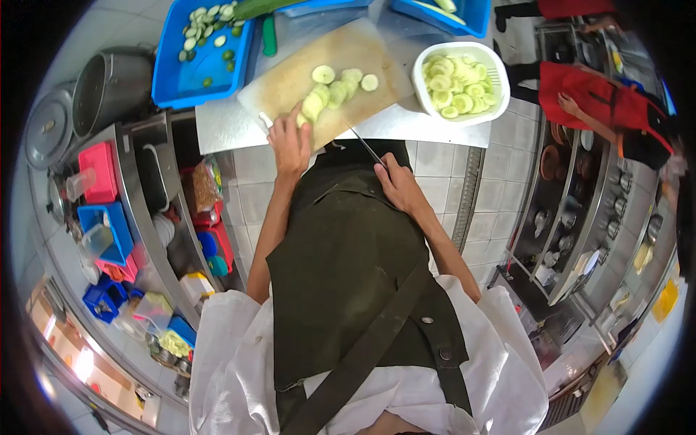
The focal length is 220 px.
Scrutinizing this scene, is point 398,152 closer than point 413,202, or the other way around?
point 413,202

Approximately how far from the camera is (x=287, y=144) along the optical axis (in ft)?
1.37

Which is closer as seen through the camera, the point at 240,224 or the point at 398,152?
the point at 398,152

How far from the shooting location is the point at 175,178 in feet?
2.41

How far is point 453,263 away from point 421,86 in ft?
1.22

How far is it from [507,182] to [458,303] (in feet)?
6.17

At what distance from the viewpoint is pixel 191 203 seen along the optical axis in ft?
3.27

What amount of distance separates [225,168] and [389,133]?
3.955 ft

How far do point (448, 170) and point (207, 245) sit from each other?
1.74 meters

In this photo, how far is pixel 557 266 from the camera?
1428 millimetres

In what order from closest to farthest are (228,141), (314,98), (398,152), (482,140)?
1. (314,98)
2. (228,141)
3. (482,140)
4. (398,152)

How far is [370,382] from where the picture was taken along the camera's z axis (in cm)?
16.4

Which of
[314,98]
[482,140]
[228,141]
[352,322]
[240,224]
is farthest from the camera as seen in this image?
[240,224]

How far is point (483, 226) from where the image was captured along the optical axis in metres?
1.80

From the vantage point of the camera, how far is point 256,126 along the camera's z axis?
0.44 metres

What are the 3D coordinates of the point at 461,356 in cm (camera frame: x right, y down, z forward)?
(11.6, 13.9, 18.8)

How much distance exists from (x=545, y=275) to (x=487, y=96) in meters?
1.77

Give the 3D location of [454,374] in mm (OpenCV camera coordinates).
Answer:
(102, 149, 171)

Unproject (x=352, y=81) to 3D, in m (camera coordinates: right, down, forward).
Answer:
(-0.001, -0.300, 0.392)

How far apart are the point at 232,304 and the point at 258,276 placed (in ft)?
0.33

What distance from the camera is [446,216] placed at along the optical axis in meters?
1.73

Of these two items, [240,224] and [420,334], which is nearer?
[420,334]

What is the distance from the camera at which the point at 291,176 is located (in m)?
0.44
